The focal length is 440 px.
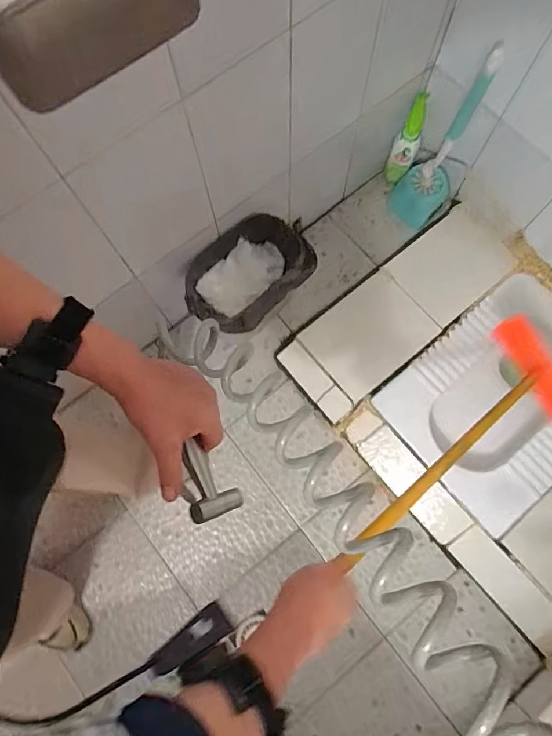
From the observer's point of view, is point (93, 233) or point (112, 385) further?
point (93, 233)

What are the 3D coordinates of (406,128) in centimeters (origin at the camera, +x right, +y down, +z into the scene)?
(33.1, -60.9, 111.4)

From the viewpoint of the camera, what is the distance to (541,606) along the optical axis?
98.9 cm

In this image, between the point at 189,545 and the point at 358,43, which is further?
the point at 189,545

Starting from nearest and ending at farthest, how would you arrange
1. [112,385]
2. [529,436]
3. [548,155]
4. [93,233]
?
[112,385], [93,233], [548,155], [529,436]

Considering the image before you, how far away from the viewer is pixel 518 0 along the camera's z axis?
0.865 m

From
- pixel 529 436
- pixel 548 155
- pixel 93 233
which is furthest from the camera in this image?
pixel 529 436

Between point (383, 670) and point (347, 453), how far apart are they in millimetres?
492

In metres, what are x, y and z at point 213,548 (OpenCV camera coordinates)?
(-0.153, 0.444, 1.075)

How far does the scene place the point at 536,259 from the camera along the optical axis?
115.1 centimetres

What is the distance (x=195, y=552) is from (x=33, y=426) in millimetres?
652

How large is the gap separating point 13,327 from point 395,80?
3.383 feet

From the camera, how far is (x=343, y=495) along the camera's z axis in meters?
1.096

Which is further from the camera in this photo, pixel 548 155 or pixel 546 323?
pixel 546 323

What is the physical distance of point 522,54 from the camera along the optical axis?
0.875 meters

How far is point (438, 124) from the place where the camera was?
1.084 m

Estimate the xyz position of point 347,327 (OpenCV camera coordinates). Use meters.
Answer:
(0.190, -0.109, 1.170)

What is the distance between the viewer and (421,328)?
1153 millimetres

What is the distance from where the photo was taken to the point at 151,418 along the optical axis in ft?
1.269

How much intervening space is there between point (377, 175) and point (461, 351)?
0.559 m

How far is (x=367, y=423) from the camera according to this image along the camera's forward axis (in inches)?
43.46

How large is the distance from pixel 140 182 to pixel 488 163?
839 mm

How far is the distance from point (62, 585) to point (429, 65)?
1.456 meters
